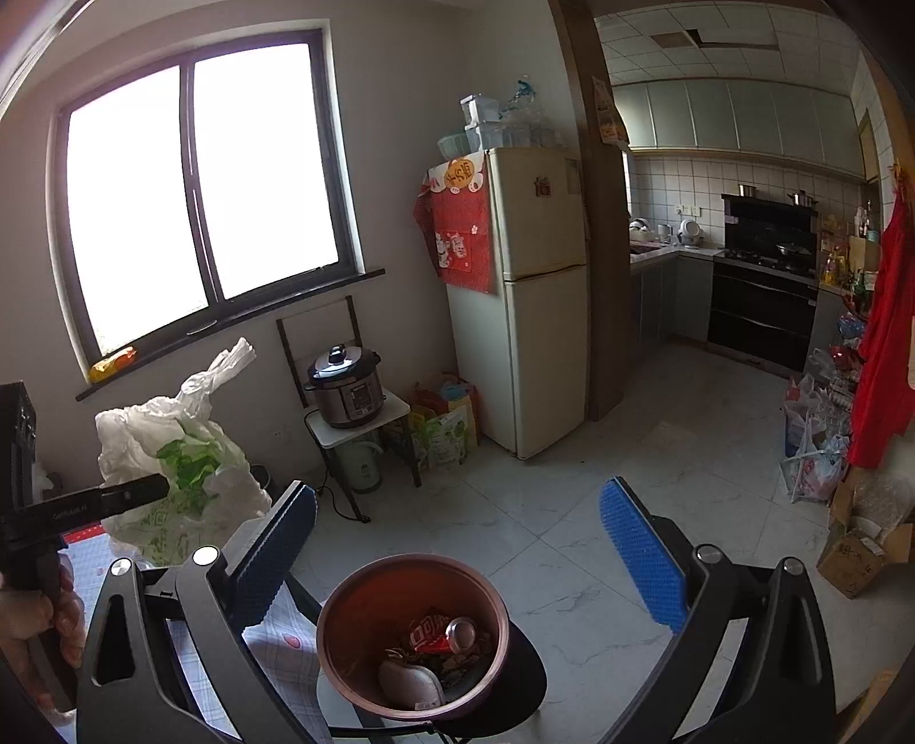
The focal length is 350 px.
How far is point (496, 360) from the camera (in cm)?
152.3
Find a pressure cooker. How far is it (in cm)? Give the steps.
Pixel: (344, 386)
Endpoints: (340, 344), (347, 428)
Apparent size = √((347 − 340)² + (428 − 344)²) = 84 px
Real size ≈ 32.2 cm
Depth = focal length × real size / apparent size = 350 × 32.2 / 84 = 134.2 cm
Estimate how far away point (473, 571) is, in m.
0.447
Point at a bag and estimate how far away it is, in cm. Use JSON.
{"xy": [170, 438], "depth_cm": 16.5}
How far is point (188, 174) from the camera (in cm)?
99.8
